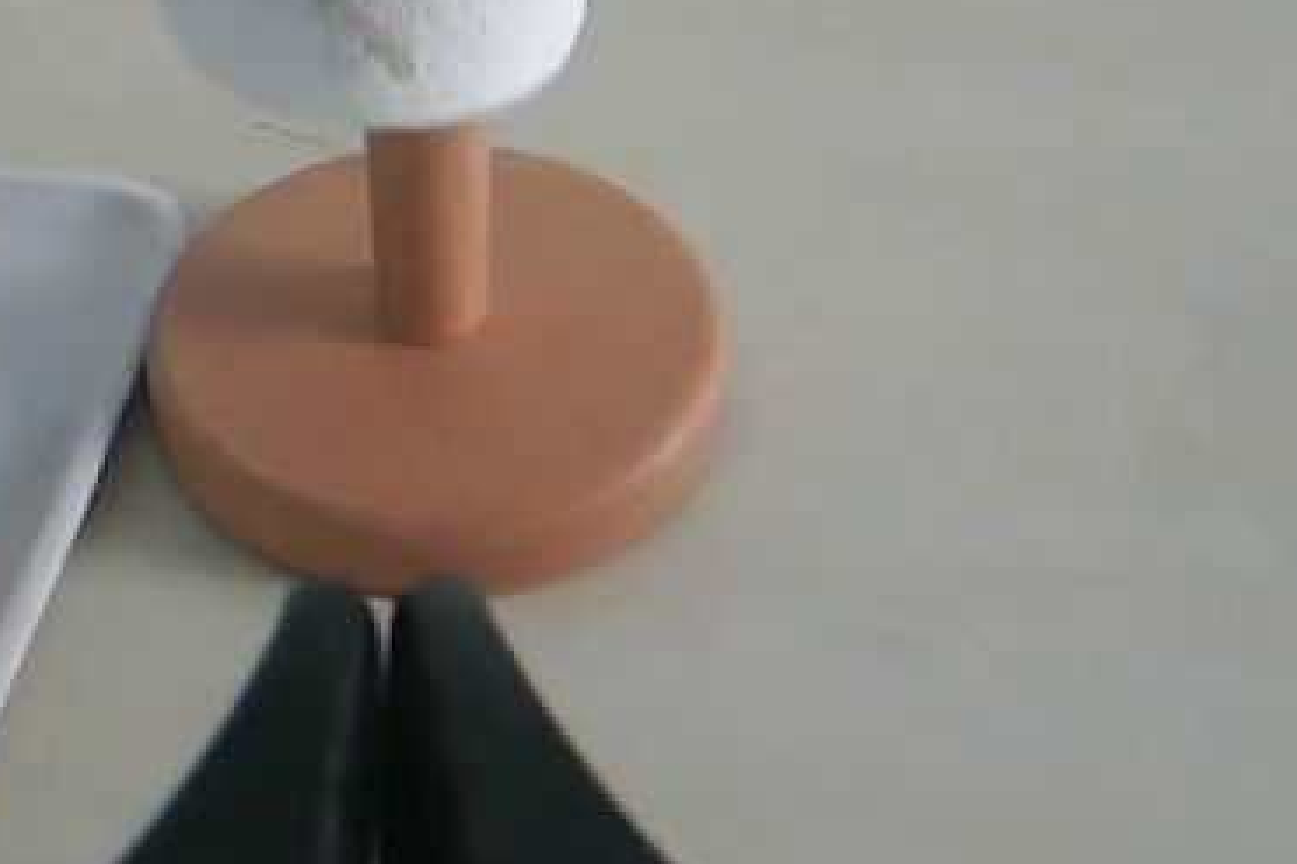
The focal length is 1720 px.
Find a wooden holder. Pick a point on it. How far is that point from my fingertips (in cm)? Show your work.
Where the fingertips would meet: pixel (389, 700), depth ≈ 12.0 cm
Wooden holder: pixel (438, 358), depth ≈ 36.7 cm
Forward = object depth - fingertip depth = 36.7 - 12.0 = 24.7 cm
Right of the fingertips ≈ 0.9 cm
Down from the fingertips ≈ -0.7 cm
Distance = sqrt(forward^2 + right^2 + down^2) = sqrt(24.7^2 + 0.9^2 + (-0.7)^2) = 24.7 cm
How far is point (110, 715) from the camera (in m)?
0.32
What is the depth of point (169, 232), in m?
0.43
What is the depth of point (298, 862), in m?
0.08
